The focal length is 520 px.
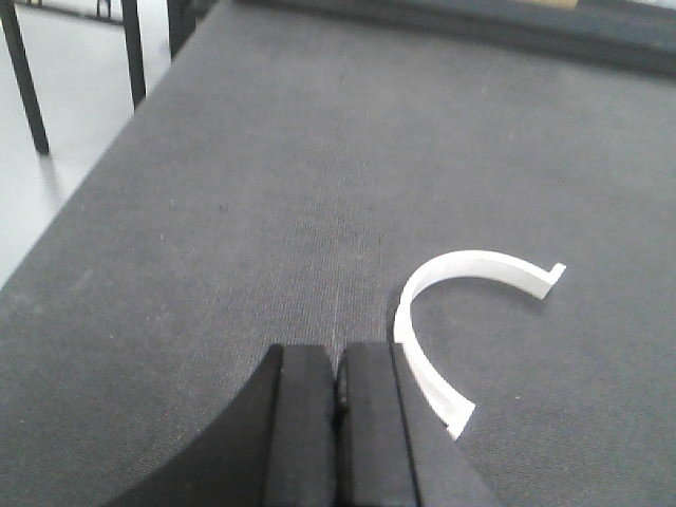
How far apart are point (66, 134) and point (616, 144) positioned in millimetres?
2091

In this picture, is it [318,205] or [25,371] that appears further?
[318,205]

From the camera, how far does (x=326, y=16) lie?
2.917 feet

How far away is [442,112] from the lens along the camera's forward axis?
68.3 centimetres

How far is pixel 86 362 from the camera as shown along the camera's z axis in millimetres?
347

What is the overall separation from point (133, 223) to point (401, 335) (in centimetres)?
24.8

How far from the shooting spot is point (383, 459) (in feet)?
0.255

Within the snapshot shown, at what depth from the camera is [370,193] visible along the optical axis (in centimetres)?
53.0

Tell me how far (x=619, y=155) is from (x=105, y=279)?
0.606m

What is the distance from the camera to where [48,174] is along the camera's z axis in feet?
6.440

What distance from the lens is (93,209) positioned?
0.461 metres

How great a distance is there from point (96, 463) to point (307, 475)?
277mm

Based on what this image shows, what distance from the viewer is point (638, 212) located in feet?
1.866

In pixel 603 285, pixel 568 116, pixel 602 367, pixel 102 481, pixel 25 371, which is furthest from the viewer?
pixel 568 116

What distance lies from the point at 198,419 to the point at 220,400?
0.060 ft

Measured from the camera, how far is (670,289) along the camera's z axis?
1.579 ft

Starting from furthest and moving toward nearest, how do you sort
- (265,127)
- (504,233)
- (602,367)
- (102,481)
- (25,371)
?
1. (265,127)
2. (504,233)
3. (602,367)
4. (25,371)
5. (102,481)

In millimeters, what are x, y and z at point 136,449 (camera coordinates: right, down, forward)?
(-111, 129, 309)

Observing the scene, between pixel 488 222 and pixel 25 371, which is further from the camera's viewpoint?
pixel 488 222

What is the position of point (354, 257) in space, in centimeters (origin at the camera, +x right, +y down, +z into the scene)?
(2.6, 2.4, 45.7)

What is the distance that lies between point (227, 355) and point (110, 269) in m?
0.124

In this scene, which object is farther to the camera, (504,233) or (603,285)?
(504,233)

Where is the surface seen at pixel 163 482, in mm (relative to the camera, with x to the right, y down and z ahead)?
(-22, 34, 70)
